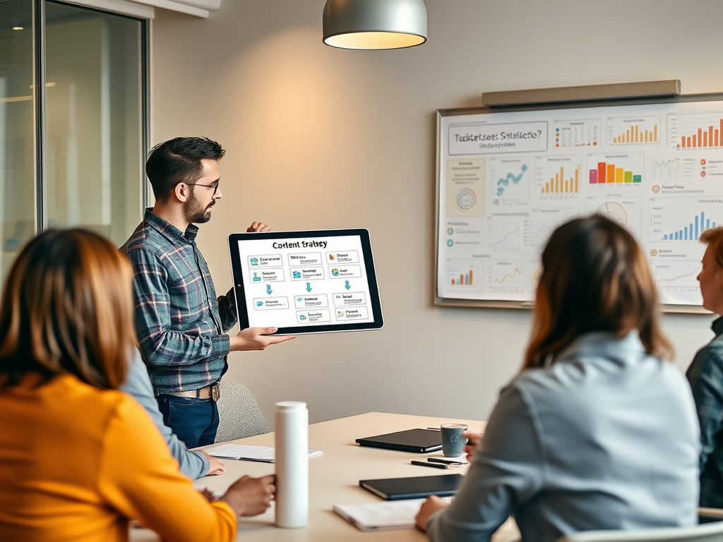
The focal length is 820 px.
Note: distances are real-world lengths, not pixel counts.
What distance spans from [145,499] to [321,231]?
1.84 metres

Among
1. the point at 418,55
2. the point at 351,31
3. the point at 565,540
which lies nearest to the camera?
the point at 565,540

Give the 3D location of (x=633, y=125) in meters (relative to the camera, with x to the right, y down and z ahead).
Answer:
(1.19, -0.63, 3.60)

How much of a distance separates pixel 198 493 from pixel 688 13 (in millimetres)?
3024

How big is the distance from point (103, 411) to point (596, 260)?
830mm

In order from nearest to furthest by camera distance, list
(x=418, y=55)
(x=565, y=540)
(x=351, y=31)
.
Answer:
(x=565, y=540), (x=351, y=31), (x=418, y=55)

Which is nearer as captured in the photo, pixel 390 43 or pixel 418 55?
pixel 390 43

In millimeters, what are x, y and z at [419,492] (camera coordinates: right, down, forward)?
(137, 520, 1937)

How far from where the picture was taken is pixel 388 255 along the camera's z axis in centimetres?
418

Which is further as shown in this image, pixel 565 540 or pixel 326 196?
pixel 326 196

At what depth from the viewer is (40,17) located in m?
4.24

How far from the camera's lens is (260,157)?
4.52 metres

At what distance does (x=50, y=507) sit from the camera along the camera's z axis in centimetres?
129

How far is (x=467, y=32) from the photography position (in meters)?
3.95

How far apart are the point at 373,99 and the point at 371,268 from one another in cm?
140

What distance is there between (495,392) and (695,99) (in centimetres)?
157

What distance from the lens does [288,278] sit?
3.01m

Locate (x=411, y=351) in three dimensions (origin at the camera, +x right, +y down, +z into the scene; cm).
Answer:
(25, 40, 412)

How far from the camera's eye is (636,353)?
1392mm

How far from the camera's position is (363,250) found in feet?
10.3

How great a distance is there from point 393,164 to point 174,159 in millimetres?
1380

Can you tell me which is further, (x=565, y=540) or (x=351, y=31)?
(x=351, y=31)

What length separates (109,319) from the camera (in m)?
1.33
